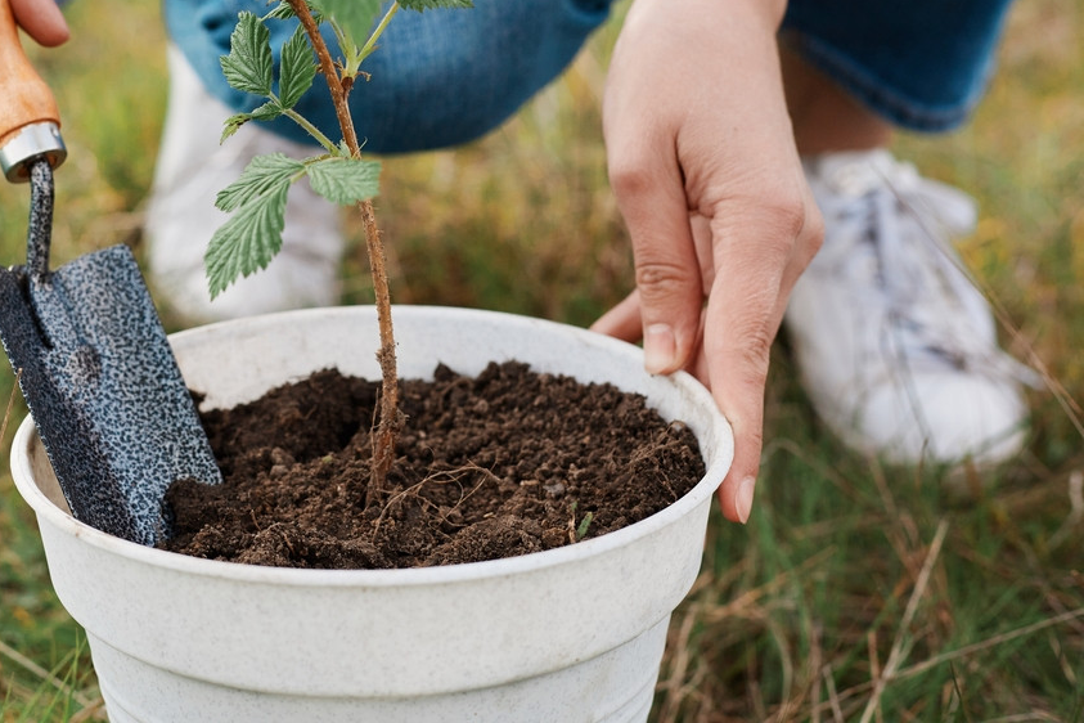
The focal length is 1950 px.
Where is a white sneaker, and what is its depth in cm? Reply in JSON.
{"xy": [902, 320], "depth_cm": 99.2}
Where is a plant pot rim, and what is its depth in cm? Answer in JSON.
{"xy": [387, 576], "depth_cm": 53.6}
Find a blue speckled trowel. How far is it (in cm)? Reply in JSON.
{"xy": [80, 319], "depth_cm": 68.6}
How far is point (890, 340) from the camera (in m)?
0.979
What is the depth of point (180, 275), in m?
1.041
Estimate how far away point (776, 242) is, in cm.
64.0
